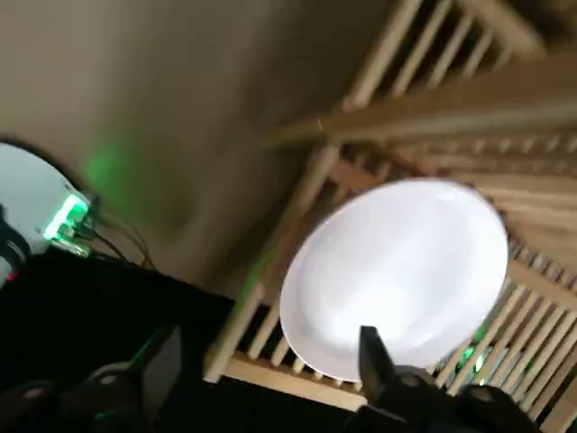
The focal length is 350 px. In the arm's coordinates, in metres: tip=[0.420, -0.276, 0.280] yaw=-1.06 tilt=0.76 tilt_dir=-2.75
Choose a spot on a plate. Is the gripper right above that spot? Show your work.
Plate: at (407, 262)
Going straight down, the gripper lands at: (317, 48)
Error right in the image ≈ 0.094 m
Error up in the image ≈ -0.098 m
Image right, in the arm's axes = (cos(yaw), sin(yaw)) = (cos(-1.06), sin(-1.06)) = (0.489, -0.872)
Image up, in the arm's axes = (-sin(yaw), cos(yaw)) = (0.872, 0.489)
Move = error right * image right + error up * image up = 0.094 * (0.489, -0.872) + (-0.098) * (0.872, 0.489) = (-0.039, -0.130) m
Goal = tip + move = (0.420, -0.276) + (-0.039, -0.130) = (0.381, -0.406) m
Distance to move = sqrt((-0.039)^2 + (-0.130)^2) = 0.136 m
Lined up (within 0.02 m)? 0.136 >= 0.02, so no
